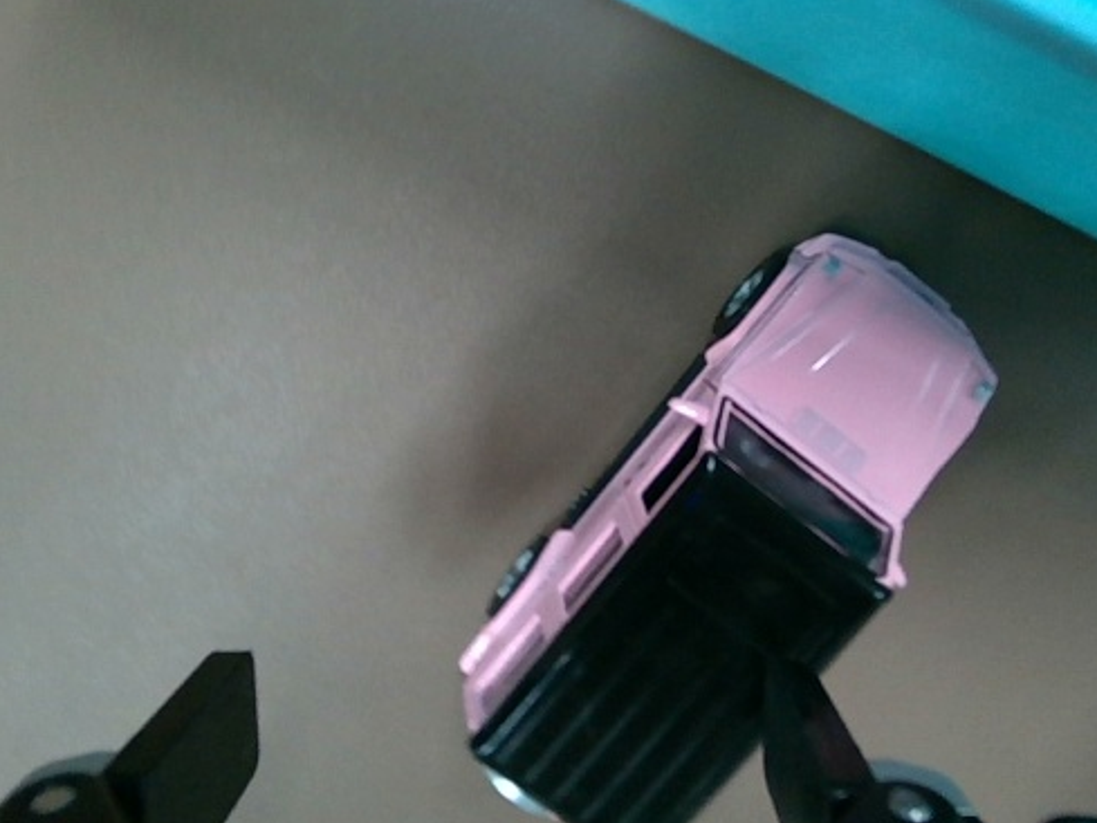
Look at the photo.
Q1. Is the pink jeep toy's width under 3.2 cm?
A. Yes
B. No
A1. B

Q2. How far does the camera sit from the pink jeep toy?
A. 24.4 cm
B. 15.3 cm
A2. B

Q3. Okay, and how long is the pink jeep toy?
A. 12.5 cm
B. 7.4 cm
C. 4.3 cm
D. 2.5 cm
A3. A

